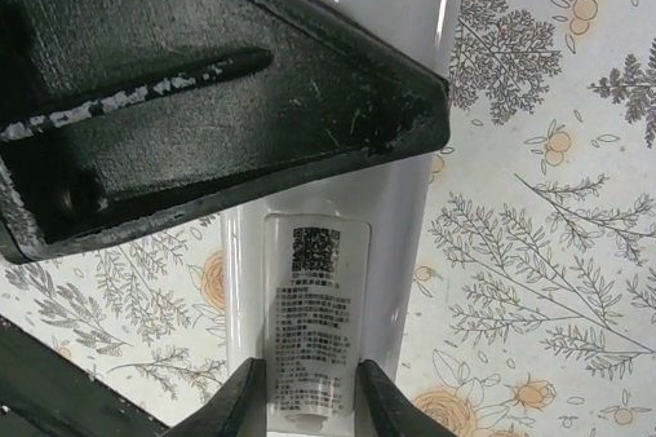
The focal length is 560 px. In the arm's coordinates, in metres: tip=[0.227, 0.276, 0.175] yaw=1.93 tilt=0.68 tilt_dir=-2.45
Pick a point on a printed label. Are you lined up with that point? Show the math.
Printed label: pixel (318, 246)
Spot straight below the gripper: (310, 369)
Error right in the image ≈ 0.004 m
Error up in the image ≈ 0.035 m
Image right, in the arm's axes = (cos(yaw), sin(yaw)) = (cos(1.93), sin(1.93)) = (-0.352, 0.936)
Image up, in the arm's axes = (-sin(yaw), cos(yaw)) = (-0.936, -0.352)
Move = error right × image right + error up × image up = 0.004 × (-0.352, 0.936) + 0.035 × (-0.936, -0.352) = (-0.034, -0.009) m
Goal = tip + move = (0.227, 0.276) + (-0.034, -0.009) = (0.193, 0.267) m
Length of the move = √((-0.034)² + (-0.009)²) = 0.035 m
Lined up (within 0.02 m)? 0.035 ≥ 0.02, so no
